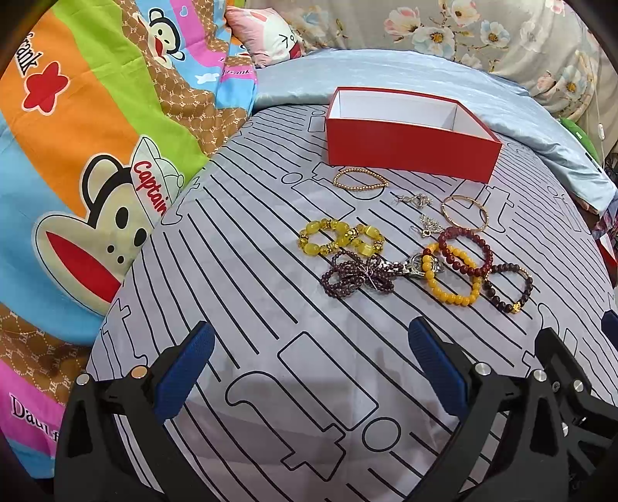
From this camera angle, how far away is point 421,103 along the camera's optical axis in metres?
0.336

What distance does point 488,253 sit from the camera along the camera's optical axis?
0.609ft

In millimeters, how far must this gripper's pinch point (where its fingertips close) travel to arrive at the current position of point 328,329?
47

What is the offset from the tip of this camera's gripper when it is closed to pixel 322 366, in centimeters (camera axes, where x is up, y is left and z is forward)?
(-4.5, -0.9, 2.1)

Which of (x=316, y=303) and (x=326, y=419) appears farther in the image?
(x=316, y=303)

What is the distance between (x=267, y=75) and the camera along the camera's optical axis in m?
0.605

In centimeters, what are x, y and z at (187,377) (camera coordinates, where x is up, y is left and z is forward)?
(-5.1, 4.9, 7.7)

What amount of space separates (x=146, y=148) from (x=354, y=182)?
0.274 meters

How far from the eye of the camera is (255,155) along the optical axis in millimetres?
328

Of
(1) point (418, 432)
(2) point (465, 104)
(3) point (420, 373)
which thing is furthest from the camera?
(2) point (465, 104)

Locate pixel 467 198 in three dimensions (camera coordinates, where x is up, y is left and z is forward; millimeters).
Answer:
(62, -189, 234)

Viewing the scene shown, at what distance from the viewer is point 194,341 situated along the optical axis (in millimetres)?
89

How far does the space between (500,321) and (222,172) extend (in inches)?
14.69

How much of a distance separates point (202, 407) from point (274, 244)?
157mm

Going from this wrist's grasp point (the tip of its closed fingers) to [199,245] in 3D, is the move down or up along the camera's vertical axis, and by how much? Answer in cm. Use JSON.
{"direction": "up", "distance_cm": 4.0}

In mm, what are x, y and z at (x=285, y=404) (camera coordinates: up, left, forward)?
(-104, 16, 136)

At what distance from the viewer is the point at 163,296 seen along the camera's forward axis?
0.194 meters

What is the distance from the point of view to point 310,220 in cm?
23.7

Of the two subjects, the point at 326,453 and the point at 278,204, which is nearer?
the point at 326,453

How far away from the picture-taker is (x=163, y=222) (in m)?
0.262

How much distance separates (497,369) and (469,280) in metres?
0.085

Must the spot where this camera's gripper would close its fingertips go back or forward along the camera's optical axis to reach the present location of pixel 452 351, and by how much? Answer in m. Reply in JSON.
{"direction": "back", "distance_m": 0.054}

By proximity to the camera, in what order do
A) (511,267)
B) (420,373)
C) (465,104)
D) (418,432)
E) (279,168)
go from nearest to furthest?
1. (418,432)
2. (420,373)
3. (511,267)
4. (279,168)
5. (465,104)

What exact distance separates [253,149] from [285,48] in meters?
0.828

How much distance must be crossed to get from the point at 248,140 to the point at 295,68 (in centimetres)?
50.3

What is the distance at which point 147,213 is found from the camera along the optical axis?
0.257 metres

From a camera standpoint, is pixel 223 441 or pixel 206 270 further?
pixel 206 270
